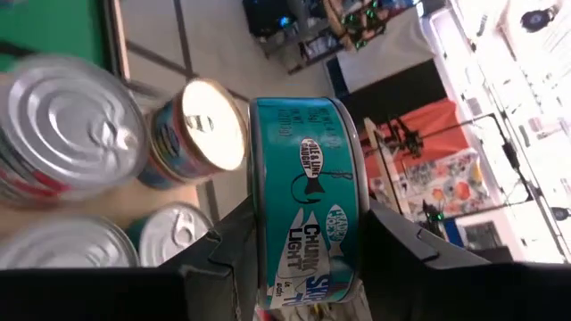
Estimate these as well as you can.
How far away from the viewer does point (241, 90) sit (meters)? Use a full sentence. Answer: The depth of point (241, 90) is 2.513 meters.
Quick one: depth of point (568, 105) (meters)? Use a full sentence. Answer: The range from the camera to point (568, 105) is 3.360 meters.
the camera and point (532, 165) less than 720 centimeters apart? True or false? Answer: True.
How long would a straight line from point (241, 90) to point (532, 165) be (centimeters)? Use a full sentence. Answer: From point (241, 90) to point (532, 165) it is 379.3 centimeters.
